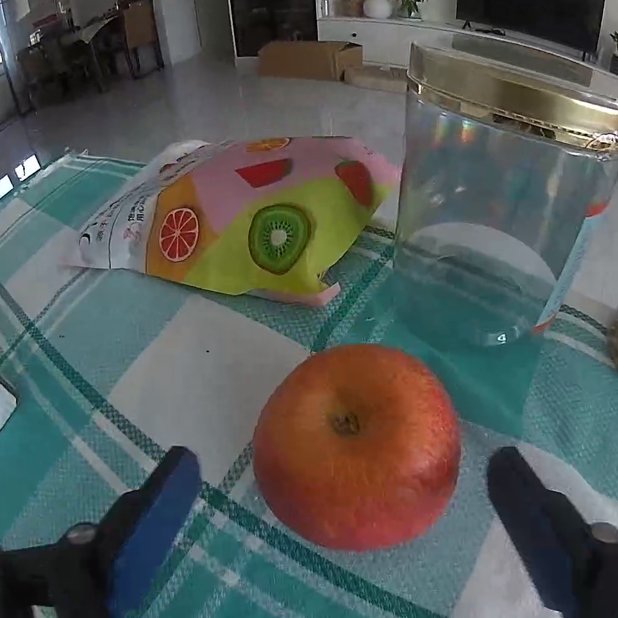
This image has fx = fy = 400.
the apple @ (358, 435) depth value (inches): 3.8
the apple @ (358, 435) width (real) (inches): 2.3
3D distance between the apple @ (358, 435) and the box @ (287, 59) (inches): 105.7
